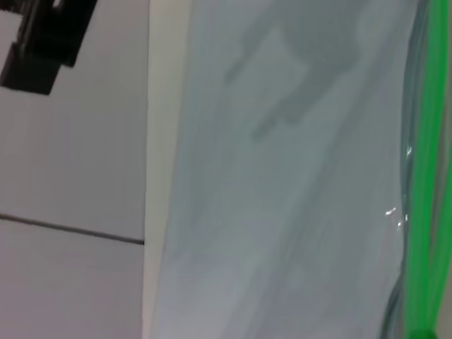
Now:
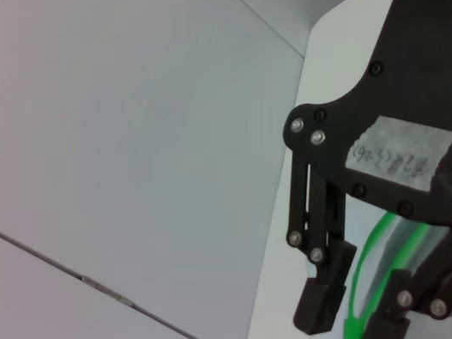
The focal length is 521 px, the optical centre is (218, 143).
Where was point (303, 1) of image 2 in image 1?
out of view
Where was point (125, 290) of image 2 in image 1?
out of view
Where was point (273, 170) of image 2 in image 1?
[139, 32]
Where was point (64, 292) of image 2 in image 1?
out of view
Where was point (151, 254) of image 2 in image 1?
[5, 154]
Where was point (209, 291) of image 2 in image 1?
[91, 178]
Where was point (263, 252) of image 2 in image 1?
[147, 124]
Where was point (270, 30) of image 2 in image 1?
out of view
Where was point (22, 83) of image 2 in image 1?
out of view
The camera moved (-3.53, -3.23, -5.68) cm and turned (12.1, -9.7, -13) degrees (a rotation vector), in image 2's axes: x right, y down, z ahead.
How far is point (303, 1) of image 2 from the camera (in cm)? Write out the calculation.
Same point in image 1: out of view, so can't triangulate
Depth ≈ 70.2 cm
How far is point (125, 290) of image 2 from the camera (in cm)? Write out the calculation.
Same point in image 1: out of view, so can't triangulate
Depth ≈ 40.4 cm
